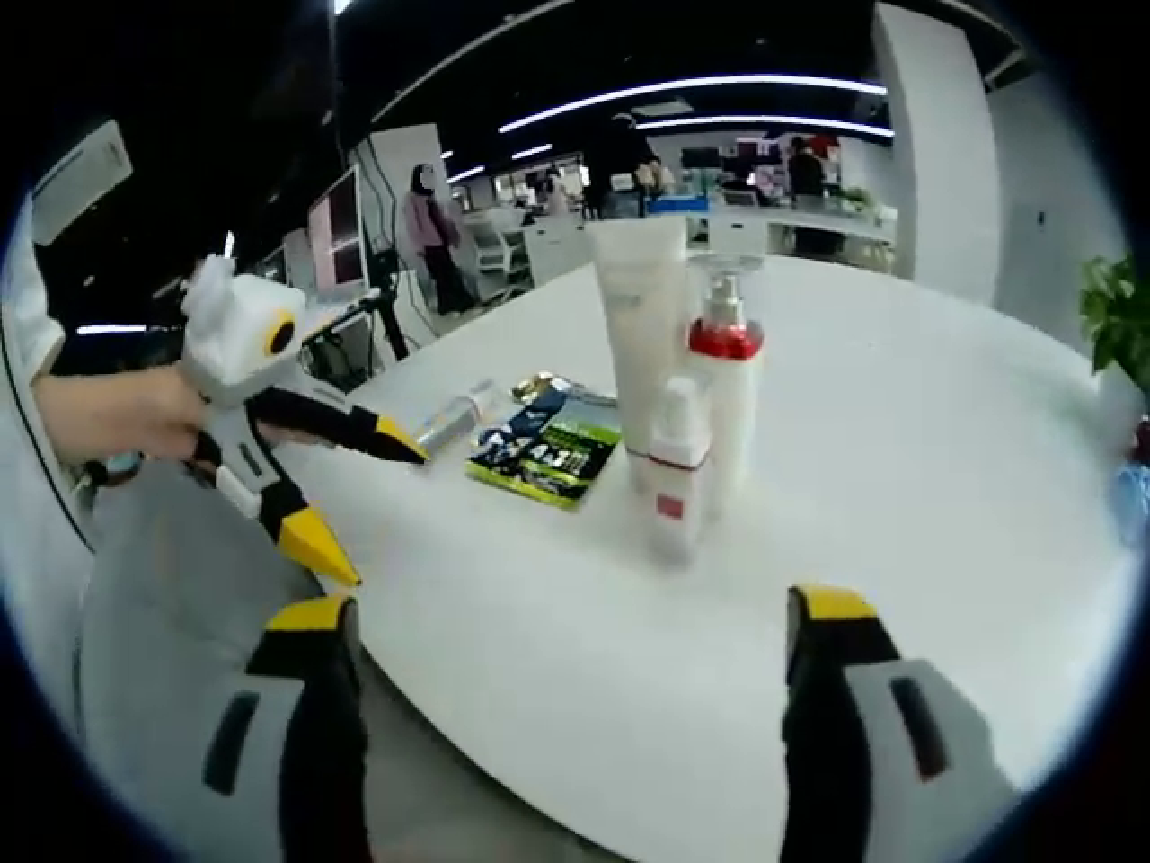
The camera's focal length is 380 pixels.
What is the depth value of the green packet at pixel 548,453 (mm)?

Approx. 324 mm

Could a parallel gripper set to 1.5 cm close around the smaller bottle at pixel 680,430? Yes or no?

No

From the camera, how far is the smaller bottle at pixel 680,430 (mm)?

Approx. 169 mm

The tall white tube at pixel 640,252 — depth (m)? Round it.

Approx. 0.18 m

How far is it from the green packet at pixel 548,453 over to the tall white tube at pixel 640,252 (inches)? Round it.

Approx. 7 in

